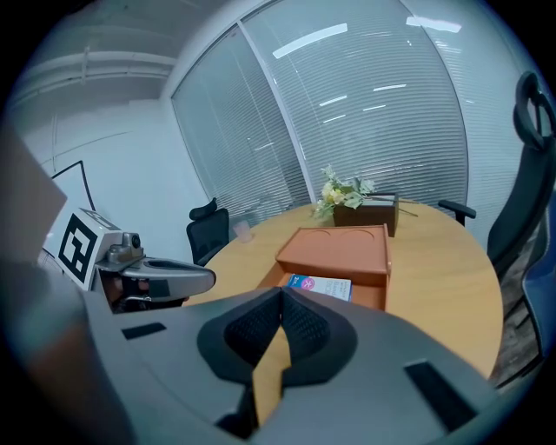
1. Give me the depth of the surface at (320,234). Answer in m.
0.339
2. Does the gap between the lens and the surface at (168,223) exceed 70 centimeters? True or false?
True
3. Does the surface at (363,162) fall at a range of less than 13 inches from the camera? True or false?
False
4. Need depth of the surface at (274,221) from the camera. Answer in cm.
77.2
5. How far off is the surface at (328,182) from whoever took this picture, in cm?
41.0
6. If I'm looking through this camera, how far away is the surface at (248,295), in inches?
3.3
